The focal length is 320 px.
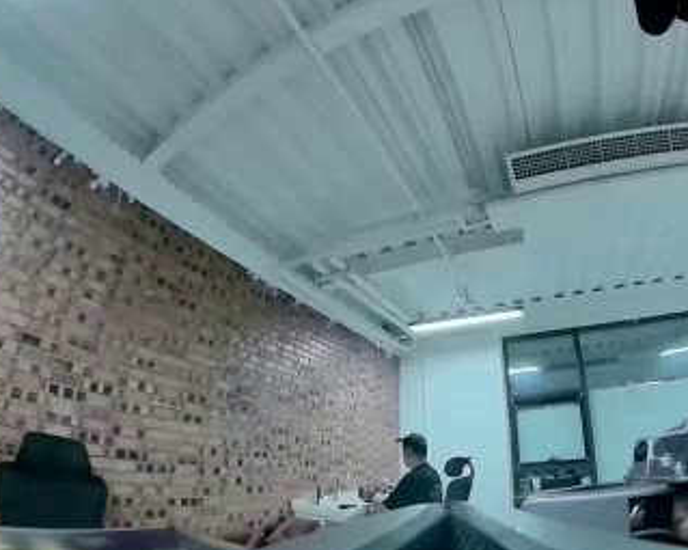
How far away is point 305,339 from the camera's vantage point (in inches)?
154.80

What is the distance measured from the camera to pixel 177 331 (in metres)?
2.712

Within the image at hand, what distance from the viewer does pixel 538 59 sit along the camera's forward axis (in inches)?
71.28

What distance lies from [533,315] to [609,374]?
1.699 metres

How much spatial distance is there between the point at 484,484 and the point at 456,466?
90.99 inches

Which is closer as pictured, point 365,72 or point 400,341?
point 365,72

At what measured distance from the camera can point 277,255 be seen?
12.772 feet

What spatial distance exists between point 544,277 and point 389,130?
3149 millimetres

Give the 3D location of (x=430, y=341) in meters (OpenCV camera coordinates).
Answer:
(1.604, 1.259, 5.976)

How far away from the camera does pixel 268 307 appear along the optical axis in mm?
3598

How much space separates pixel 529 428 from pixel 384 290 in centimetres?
337.9

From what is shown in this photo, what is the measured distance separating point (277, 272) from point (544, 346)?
4591mm

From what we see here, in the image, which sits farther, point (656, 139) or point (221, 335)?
point (221, 335)

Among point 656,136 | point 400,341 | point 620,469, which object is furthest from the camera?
point 400,341

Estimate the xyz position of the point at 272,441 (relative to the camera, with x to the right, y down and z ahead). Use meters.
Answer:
(-0.785, 1.602, 3.092)

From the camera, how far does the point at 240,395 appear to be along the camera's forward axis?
2.997 m

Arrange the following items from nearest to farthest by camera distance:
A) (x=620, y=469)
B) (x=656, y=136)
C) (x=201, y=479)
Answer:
1. (x=656, y=136)
2. (x=201, y=479)
3. (x=620, y=469)

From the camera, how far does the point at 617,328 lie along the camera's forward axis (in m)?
4.276

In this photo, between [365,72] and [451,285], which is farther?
[451,285]

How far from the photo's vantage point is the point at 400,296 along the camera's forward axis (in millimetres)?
5041

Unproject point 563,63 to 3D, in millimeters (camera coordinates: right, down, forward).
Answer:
(1341, -1541, 1764)

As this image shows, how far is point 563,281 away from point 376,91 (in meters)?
3.766

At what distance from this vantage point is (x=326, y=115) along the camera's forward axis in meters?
2.542
